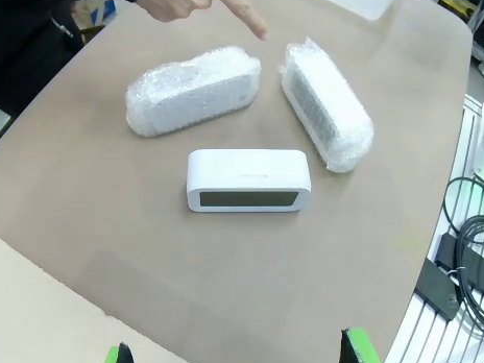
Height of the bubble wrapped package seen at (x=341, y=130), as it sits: 82 millimetres.
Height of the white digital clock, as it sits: 71 millimetres.
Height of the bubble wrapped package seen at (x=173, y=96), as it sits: 80 millimetres.
